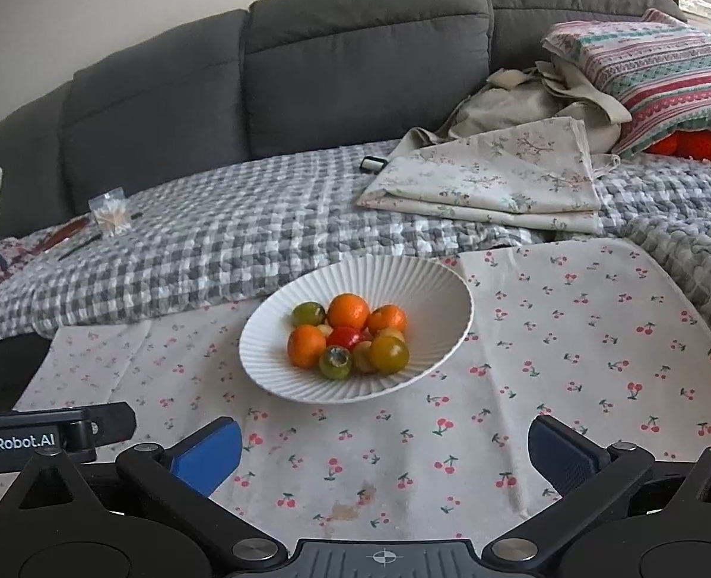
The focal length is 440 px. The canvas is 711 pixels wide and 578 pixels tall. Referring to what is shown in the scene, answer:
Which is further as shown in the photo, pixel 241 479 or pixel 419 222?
pixel 419 222

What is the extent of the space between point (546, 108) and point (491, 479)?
0.619m

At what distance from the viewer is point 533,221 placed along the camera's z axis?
487 millimetres

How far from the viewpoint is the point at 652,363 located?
0.973 feet

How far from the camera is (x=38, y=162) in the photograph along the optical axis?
1.042 metres

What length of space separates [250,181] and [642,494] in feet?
2.781

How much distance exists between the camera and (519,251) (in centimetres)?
46.4

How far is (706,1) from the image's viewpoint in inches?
28.48

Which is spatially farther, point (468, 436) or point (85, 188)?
point (85, 188)

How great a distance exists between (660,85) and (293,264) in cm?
59.5

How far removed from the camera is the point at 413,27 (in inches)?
33.69

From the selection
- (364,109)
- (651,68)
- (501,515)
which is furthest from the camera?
(364,109)

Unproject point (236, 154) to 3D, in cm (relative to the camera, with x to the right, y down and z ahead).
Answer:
(-28.9, -32.4, 101.2)

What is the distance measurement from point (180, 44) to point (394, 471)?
1.143m

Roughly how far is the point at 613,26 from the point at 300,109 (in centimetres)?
68.0

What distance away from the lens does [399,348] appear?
0.339 meters

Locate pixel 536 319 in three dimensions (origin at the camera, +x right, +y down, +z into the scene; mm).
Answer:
(170, 28, 392)

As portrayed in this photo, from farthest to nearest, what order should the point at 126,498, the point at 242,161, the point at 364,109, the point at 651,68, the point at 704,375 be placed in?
the point at 242,161 → the point at 364,109 → the point at 651,68 → the point at 704,375 → the point at 126,498

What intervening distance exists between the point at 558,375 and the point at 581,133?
0.402 metres

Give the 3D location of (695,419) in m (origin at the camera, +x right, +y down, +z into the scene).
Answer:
(0.244, 0.092, 0.240)

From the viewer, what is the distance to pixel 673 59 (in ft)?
1.635

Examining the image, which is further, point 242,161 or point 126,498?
point 242,161

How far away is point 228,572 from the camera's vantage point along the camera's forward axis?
54mm
